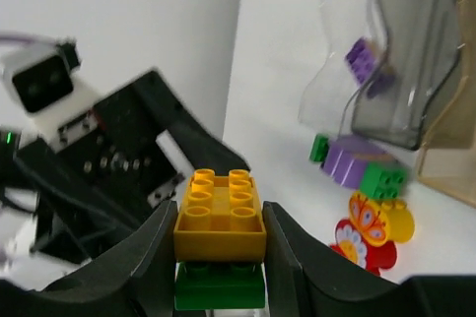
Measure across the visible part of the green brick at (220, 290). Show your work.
Physical size ≈ 1.5 cm
Opposite edges: (220, 263), (220, 309)
Size in the image = 309 - 263 = 46 px
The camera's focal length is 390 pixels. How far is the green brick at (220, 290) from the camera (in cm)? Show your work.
Depth = focal length * physical size / size in the image = 390 * 1.5 / 46 = 12.7 cm
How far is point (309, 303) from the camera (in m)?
0.068
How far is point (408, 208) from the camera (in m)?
0.377
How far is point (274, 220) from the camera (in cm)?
11.7
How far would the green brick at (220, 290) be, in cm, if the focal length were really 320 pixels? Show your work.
Depth = focal length * physical size / size in the image = 320 * 1.5 / 46 = 10.4 cm
